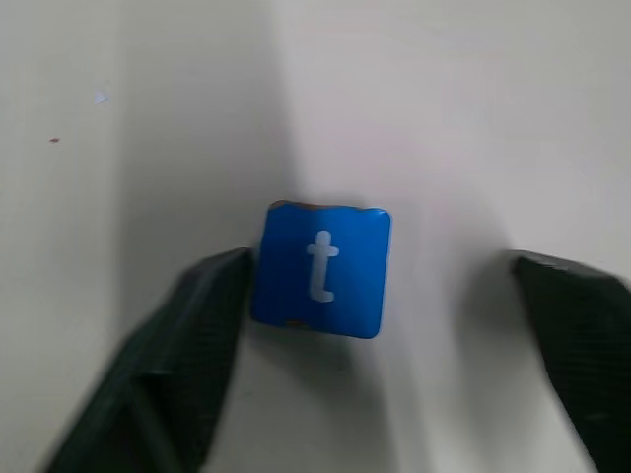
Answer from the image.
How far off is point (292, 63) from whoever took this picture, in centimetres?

Around 12.5 cm

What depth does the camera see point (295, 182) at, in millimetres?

Around 116 mm

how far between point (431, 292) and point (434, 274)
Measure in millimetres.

Around 5 mm

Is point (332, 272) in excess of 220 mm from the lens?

No

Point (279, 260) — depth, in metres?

Around 0.093 m

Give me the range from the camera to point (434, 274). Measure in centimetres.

Around 10.5 cm

